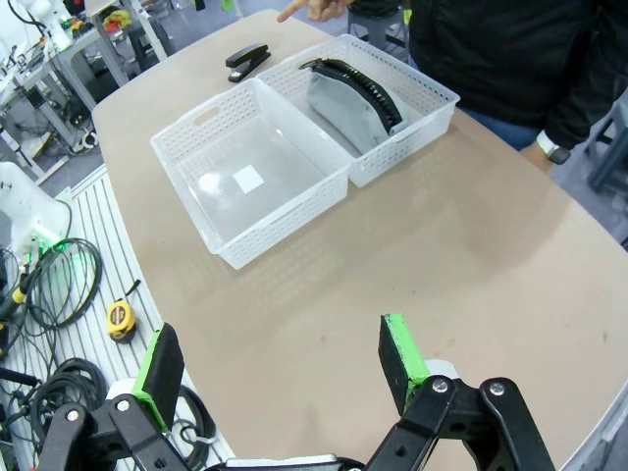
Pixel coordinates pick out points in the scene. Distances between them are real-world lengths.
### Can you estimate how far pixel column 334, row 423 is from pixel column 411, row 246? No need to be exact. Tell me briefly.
~10 inches

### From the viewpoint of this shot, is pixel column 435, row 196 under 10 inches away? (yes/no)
no

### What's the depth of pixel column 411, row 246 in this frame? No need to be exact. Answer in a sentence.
I'd say 19 inches.

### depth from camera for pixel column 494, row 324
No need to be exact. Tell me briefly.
Estimated at 15 inches.

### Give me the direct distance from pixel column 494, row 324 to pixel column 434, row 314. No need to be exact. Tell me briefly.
Estimated: 3 inches.

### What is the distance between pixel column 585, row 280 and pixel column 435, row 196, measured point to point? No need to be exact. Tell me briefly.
Approximately 10 inches.

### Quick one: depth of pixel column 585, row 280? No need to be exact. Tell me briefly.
Around 14 inches.

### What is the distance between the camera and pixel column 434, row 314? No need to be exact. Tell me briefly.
Maybe 17 inches.

